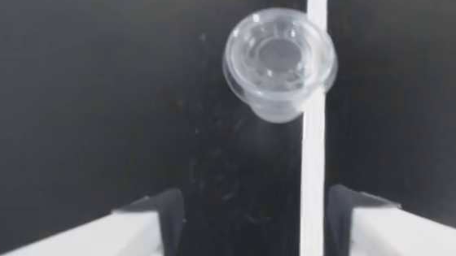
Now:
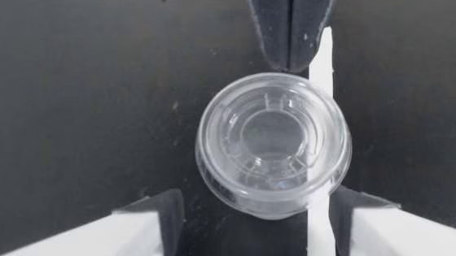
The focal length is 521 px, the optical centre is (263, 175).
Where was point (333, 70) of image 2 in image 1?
[327, 12]
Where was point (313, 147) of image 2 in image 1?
[309, 64]
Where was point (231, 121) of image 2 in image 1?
[250, 42]
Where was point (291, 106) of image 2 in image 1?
[293, 34]
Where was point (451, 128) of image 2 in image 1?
[415, 58]
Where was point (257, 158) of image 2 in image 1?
[268, 71]
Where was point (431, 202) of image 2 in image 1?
[396, 112]
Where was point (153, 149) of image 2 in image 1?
[186, 69]
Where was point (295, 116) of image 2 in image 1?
[296, 42]
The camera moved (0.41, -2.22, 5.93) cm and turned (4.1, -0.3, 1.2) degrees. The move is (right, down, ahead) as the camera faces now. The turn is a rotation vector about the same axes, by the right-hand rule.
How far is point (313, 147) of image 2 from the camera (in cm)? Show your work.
Same point in image 1: (309, 64)
Lens distortion: small
Without the rotation = (309, 64) rotated by (-4.1, 0.3, -1.2) degrees = (309, 101)
Parallax in y = 101 - 147 = -46 px
Pixels from centre = 101 - 175 = -74 px
Depth = (focal length × move down - pixels from centre × move ahead) / parallax = (521 × (-2.22) - (-74) × 5.93) / (-46) = (-1156.62 - (-438.82)) / (-46) = -717.8 / (-46) = 15.6 cm
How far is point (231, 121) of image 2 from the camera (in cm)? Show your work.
Same point in image 1: (250, 42)
Lens distortion: small
Without the rotation = (250, 42) rotated by (-4.1, 0.3, -1.2) degrees = (251, 81)
Parallax in y = 81 - 121 = -40 px
Pixels from centre = 81 - 175 = -94 px
Depth = (focal length × move down - pixels from centre × move ahead) / parallax = (521 × (-2.22) - (-94) × 5.93) / (-40) = (-1156.62 - (-557.42)) / (-40) = -599.2 / (-40) = 15.0 cm
